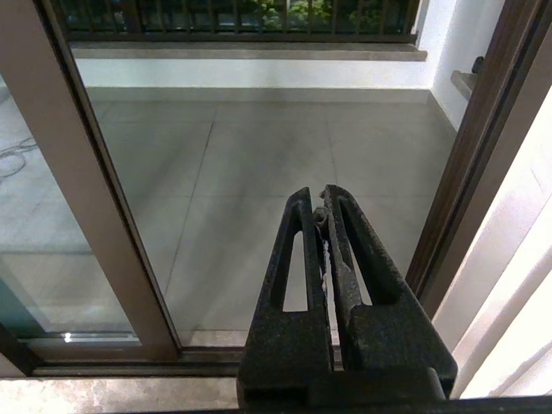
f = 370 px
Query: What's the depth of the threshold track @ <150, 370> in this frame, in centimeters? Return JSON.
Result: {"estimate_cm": 98.7}
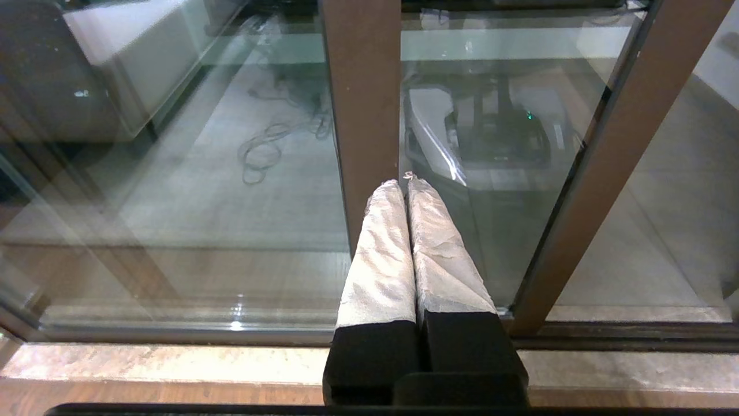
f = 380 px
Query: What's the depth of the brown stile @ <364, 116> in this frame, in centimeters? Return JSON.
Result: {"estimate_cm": 45.7}
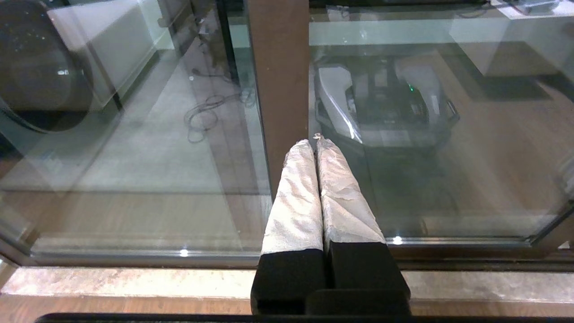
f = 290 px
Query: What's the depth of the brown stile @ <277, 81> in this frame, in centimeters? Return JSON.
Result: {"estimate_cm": 44.6}
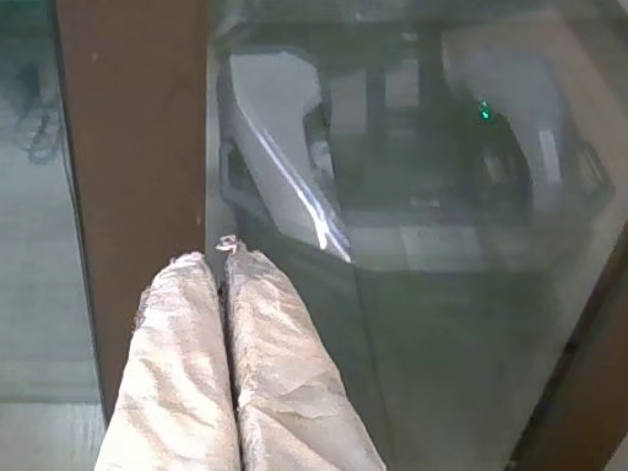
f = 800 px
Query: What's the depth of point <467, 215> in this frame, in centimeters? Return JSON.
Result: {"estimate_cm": 63.1}
